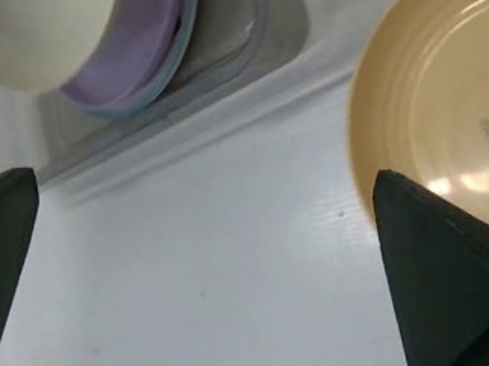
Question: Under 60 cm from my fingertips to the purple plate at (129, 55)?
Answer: Yes.

